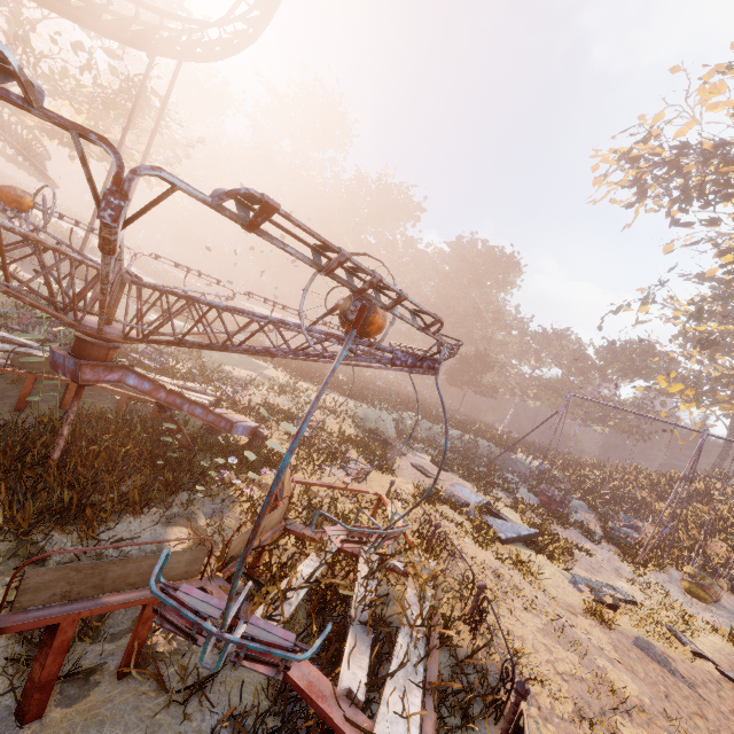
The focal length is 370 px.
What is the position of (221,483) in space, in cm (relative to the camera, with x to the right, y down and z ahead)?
(-295, 237, 746)

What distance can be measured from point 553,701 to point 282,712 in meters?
3.99

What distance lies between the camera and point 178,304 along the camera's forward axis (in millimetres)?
35812

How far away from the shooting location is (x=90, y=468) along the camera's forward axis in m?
6.16

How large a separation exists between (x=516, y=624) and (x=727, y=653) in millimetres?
8286

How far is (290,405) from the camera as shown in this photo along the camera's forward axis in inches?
683

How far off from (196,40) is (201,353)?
13402mm

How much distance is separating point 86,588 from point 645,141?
3139 cm

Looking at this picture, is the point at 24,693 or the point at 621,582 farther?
the point at 621,582

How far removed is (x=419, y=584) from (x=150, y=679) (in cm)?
320

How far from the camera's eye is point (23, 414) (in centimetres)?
758

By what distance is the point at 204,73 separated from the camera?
45.7m

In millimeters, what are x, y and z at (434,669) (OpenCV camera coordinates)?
(726, 3271, 3973)

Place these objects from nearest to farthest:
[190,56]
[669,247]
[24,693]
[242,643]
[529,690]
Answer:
[242,643]
[24,693]
[529,690]
[190,56]
[669,247]

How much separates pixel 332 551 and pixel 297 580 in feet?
3.16

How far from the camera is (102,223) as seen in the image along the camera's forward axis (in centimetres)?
139

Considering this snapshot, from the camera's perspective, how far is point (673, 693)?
709 centimetres

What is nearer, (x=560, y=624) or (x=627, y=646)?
(x=560, y=624)

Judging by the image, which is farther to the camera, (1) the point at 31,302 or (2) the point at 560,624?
(2) the point at 560,624

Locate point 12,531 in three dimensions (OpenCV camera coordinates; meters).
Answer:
(-4.38, 2.03, 4.53)

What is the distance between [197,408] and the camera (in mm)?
7895

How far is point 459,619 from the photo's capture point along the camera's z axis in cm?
599

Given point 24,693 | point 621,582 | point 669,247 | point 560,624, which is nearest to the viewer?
point 24,693
